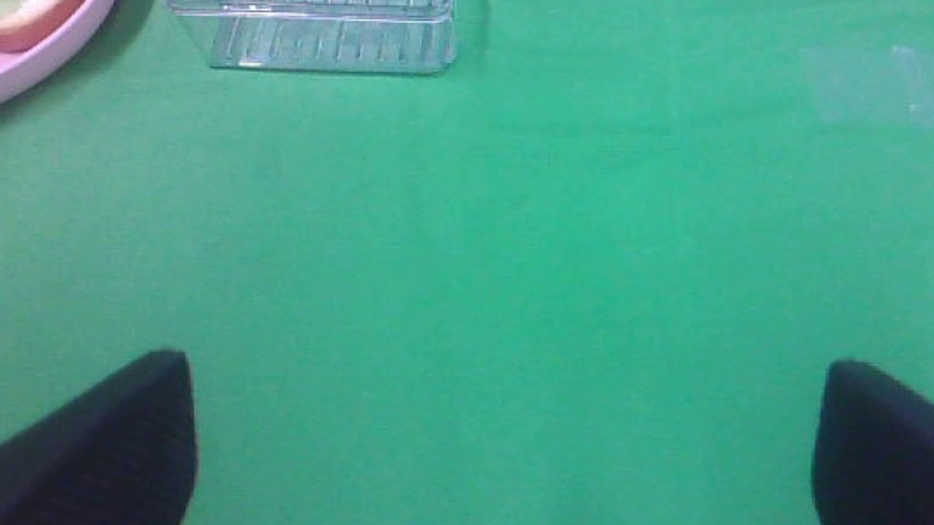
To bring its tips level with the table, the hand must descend 0.205m.
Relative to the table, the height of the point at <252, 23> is 0.024m.
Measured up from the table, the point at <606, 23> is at 0.000m.
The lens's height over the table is 0.322m.
